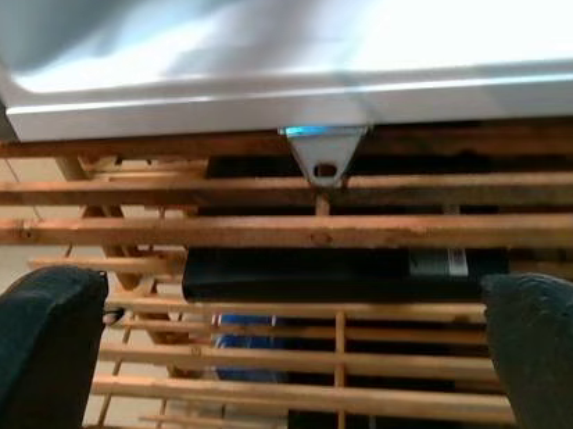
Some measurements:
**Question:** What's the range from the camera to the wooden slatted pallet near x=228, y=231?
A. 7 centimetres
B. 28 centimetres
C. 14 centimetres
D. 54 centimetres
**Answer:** B. 28 centimetres

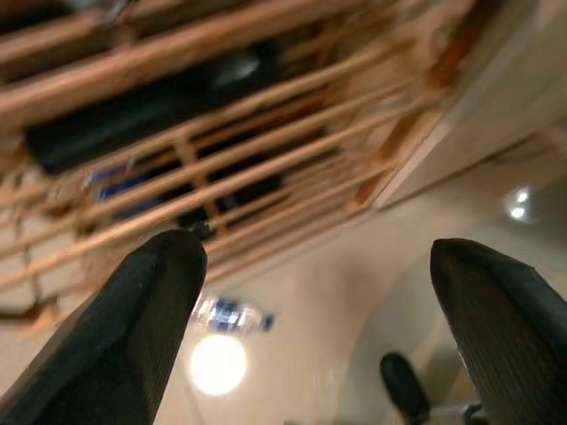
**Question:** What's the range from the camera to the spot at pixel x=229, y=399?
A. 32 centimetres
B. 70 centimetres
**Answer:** B. 70 centimetres

